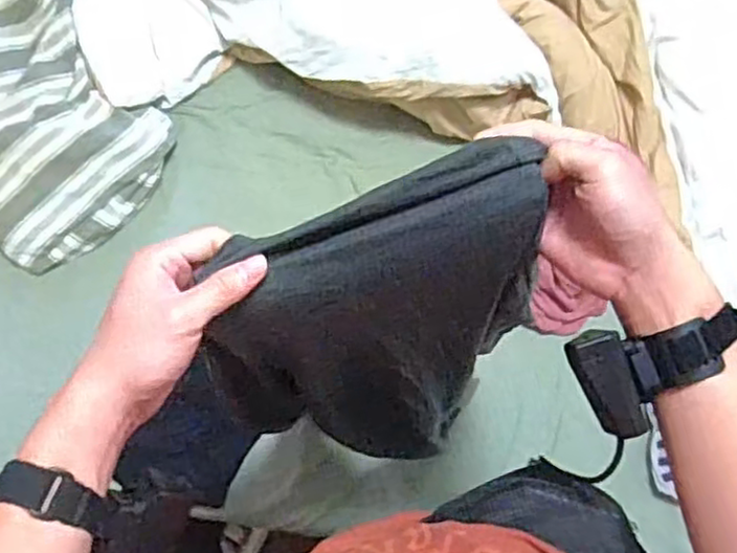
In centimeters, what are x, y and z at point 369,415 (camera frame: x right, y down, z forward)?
(0.1, 13.6, 71.4)

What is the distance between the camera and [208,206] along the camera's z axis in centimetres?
127.3

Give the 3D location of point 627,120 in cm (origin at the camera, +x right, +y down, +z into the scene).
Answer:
(44.8, -26.9, 124.4)

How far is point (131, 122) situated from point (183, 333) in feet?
2.96

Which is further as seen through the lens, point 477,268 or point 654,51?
point 654,51

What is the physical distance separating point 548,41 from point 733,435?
92.7cm

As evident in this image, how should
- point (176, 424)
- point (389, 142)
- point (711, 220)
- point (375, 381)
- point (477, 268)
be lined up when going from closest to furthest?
point (477, 268) < point (375, 381) < point (176, 424) < point (711, 220) < point (389, 142)

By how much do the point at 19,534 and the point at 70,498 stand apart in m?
0.03

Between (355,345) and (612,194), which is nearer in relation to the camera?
(612,194)

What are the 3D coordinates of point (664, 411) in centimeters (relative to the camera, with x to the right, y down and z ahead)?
(19.0, 8.6, 46.1)

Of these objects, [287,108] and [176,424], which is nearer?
[176,424]

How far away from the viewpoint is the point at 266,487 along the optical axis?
1.09 metres

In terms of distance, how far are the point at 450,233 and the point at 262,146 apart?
92.5 centimetres

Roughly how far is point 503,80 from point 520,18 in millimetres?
118

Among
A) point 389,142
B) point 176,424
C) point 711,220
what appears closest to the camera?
point 176,424

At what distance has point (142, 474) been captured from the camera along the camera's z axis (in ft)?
3.41

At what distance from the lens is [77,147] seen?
1208 mm

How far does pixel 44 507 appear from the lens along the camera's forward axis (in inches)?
15.99

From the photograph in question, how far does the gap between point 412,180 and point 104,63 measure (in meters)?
0.99

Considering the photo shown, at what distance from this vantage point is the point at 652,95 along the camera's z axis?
4.061ft

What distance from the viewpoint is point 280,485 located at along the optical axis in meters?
1.09

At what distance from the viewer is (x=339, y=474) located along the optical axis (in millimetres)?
1101

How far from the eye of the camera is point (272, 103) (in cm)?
137.4
